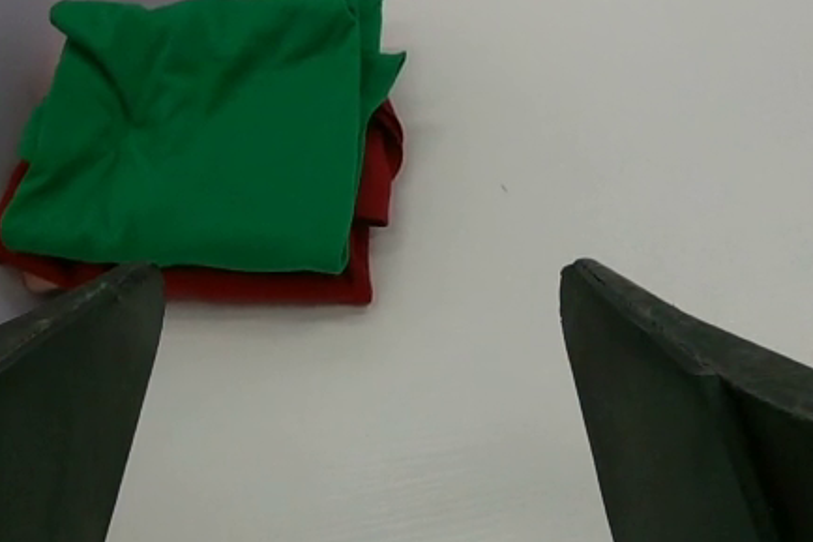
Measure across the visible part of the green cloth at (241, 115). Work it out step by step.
Actual size ≈ 19.6 cm
Edges: (41, 104), (367, 123)
Size in the image = √((367 − 41)² + (123 − 104)²) = 327 px
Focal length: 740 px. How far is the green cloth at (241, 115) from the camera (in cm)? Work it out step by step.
Distance from the camera = focal length × actual size / size in the image = 740 × 19.6 / 327 = 44.4 cm
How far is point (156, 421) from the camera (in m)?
0.400
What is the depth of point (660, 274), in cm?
40.9
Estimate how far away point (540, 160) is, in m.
0.479
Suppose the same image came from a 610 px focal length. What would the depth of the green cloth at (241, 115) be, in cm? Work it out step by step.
Distance from the camera = focal length × actual size / size in the image = 610 × 19.6 / 327 = 36.6 cm
